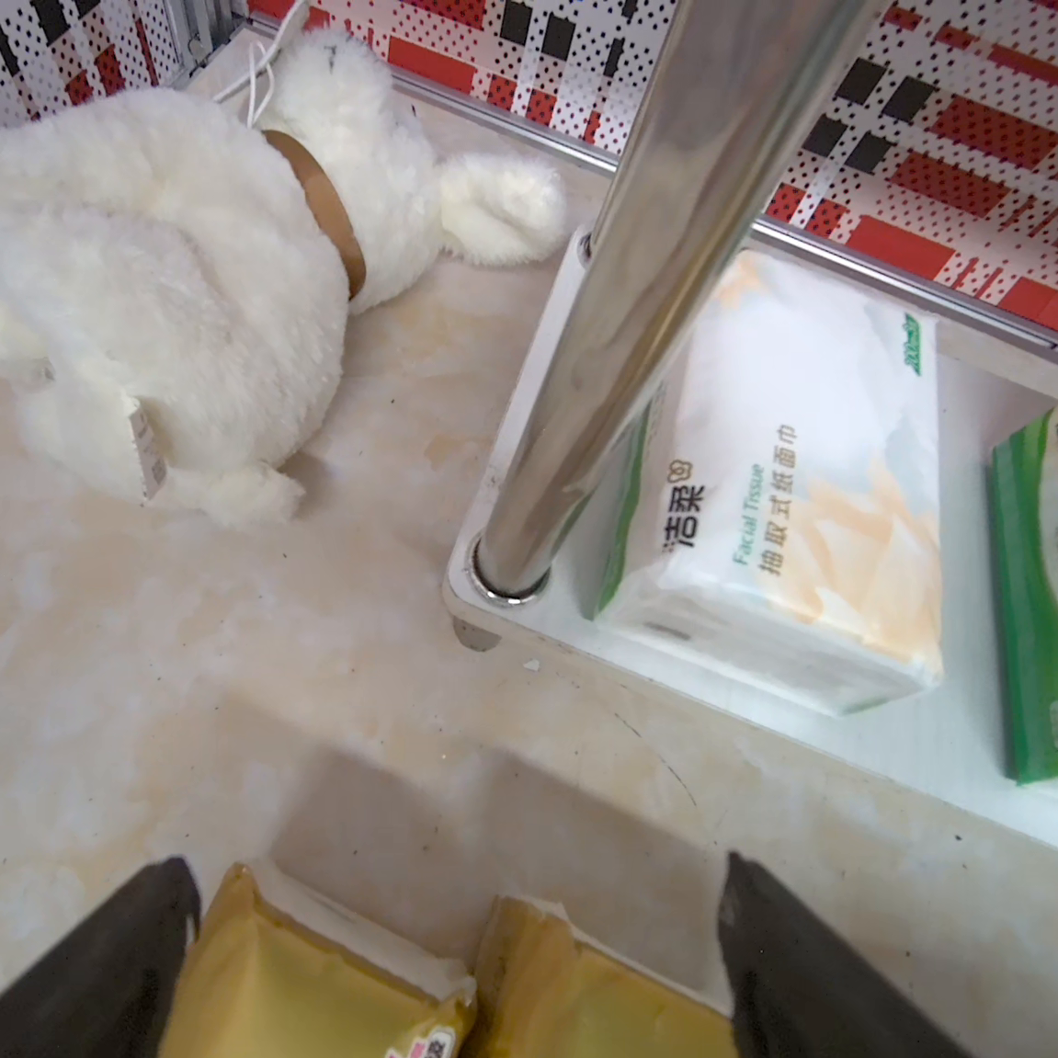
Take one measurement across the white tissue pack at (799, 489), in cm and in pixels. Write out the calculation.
Actual size ≈ 13.8 cm
Endpoints: (761, 686), (841, 281)
Apparent size = sqrt((841 - 761)^2 + (686 - 281)^2) = 413 px
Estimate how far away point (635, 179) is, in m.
0.098
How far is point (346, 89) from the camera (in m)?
0.264
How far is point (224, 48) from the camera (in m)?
0.442
